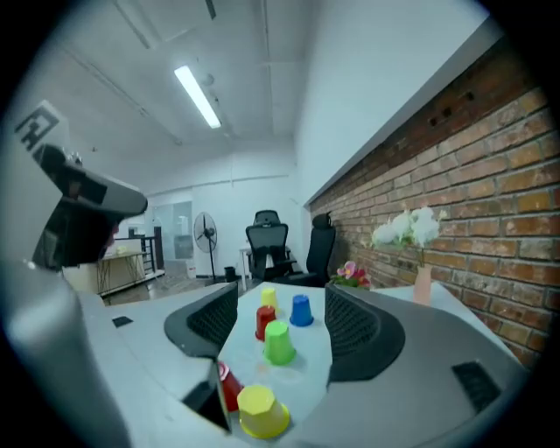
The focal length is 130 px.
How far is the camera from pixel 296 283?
3.331 feet

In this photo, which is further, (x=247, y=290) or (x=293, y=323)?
(x=247, y=290)

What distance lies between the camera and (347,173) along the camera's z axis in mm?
1051

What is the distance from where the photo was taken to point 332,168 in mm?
1030

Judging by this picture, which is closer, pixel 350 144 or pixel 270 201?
pixel 350 144

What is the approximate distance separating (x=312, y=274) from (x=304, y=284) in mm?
109

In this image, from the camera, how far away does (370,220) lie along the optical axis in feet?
2.653

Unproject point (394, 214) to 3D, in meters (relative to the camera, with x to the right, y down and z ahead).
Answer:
(0.623, -0.034, 0.590)

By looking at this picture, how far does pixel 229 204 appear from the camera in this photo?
273.8 centimetres

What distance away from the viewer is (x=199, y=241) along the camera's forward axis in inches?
95.01

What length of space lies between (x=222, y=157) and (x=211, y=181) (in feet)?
2.034

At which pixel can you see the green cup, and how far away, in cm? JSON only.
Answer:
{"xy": [278, 342], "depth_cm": 20.7}

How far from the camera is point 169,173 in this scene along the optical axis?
9.059 feet

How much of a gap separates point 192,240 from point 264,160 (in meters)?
2.528

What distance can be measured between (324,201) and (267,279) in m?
1.253

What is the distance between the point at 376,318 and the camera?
45mm

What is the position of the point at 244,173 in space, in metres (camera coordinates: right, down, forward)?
(-0.781, -1.042, 2.760)

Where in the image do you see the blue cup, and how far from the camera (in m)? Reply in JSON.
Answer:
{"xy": [301, 311], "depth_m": 0.324}

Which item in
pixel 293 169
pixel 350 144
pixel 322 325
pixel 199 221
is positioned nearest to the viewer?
pixel 322 325
